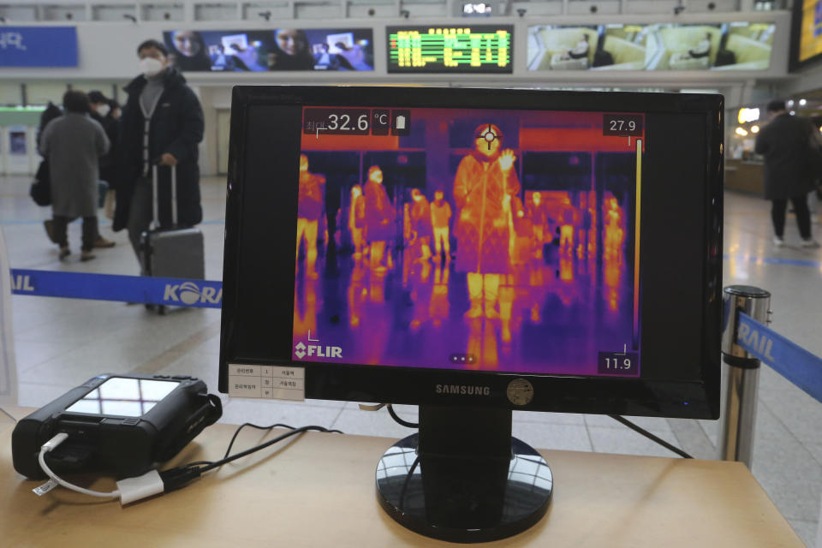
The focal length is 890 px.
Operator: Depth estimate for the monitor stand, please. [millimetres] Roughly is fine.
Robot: 875 millimeters
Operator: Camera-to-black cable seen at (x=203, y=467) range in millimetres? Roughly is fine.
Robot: 906 millimeters
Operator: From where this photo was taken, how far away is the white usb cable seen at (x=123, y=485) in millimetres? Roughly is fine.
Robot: 861 millimeters
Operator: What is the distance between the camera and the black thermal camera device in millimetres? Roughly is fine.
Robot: 882 millimeters
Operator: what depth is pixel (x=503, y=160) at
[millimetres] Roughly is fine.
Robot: 839 millimeters
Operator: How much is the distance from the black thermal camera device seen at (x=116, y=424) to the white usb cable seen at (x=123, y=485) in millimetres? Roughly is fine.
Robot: 62 millimeters
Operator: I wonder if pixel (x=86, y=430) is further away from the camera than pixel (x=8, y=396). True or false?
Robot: false
